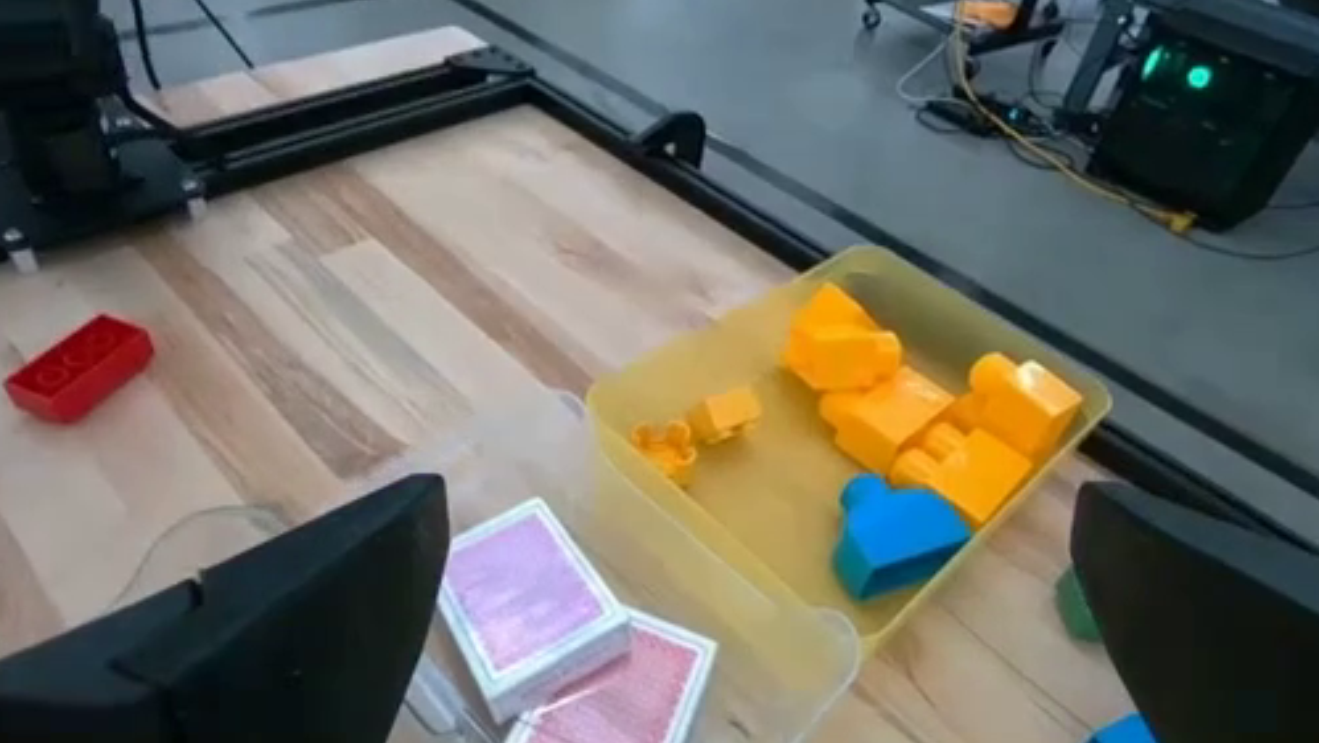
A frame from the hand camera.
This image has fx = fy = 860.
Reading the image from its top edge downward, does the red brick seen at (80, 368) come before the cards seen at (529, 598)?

yes

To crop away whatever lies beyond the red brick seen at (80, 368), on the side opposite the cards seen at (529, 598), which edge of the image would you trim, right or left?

left

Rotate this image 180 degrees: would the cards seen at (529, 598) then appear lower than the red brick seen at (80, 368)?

no

